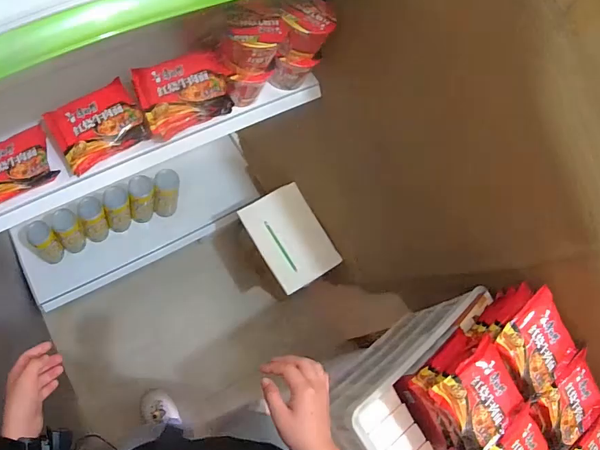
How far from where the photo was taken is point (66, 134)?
26.83 inches

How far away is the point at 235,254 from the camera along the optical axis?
1.466 metres

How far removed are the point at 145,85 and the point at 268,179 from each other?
682 mm

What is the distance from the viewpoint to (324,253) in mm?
1258

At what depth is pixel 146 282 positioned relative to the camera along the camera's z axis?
4.349 ft

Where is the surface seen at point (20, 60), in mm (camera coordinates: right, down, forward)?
(-305, -184, 367)

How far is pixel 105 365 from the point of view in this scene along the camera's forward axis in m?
1.204

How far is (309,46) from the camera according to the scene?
0.832 m

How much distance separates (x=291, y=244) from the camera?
1.244 m

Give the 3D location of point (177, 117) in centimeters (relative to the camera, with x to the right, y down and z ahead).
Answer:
(-22.8, -20.3, 75.3)

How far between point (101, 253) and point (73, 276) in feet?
0.402

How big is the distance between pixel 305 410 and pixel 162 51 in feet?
2.332

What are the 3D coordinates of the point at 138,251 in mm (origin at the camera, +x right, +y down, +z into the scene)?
(-542, 96, 1357)

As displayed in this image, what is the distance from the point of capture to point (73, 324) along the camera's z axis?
122.6 cm

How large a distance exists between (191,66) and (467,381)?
76.0 centimetres

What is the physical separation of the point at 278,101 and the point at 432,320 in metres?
0.606

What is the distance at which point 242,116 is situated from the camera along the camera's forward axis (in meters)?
0.892
